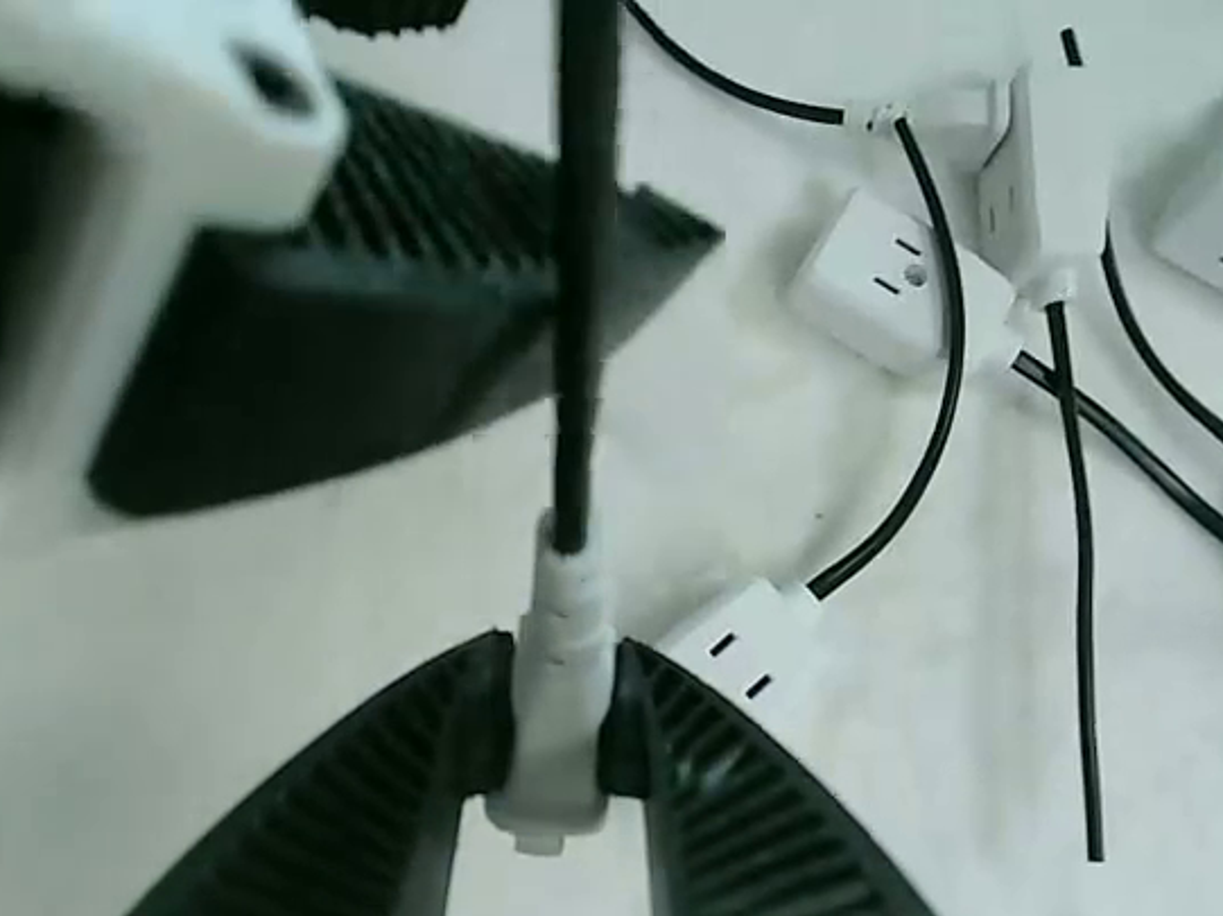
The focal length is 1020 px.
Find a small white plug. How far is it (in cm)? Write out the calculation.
Pixel: (564, 672)
Edge pixels: (512, 678), (612, 697)
Size in the image = √((612 - 512)² + (697 - 678)²) = 102 px
Real size ≈ 1.2 cm
Distance from the camera = focal length × real size / size in the image = 1020 × 1.2 / 102 = 12.0 cm
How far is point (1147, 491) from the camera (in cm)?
25.9
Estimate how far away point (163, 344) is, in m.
0.06
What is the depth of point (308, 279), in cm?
6.4
